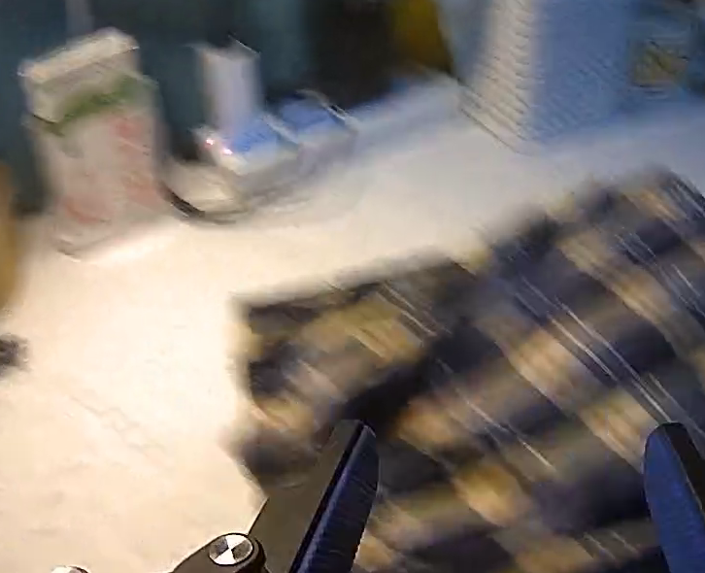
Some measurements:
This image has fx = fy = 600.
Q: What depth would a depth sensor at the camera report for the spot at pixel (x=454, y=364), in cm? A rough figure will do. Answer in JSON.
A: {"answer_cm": 22}
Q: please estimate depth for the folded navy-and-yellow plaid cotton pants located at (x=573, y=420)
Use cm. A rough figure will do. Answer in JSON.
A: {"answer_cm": 18}
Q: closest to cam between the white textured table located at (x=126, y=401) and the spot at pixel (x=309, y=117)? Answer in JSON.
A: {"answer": "white textured table located at (x=126, y=401)"}
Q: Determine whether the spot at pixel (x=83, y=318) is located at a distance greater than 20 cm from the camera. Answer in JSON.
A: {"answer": true}
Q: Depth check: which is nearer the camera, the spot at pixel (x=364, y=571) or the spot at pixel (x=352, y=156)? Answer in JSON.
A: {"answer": "spot at pixel (x=364, y=571)"}
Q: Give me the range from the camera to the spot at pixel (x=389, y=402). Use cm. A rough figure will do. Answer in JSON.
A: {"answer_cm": 22}
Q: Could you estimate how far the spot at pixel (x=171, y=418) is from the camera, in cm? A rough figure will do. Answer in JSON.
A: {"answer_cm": 25}
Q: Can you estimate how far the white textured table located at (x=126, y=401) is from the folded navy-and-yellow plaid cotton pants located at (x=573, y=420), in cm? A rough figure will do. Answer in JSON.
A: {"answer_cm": 20}
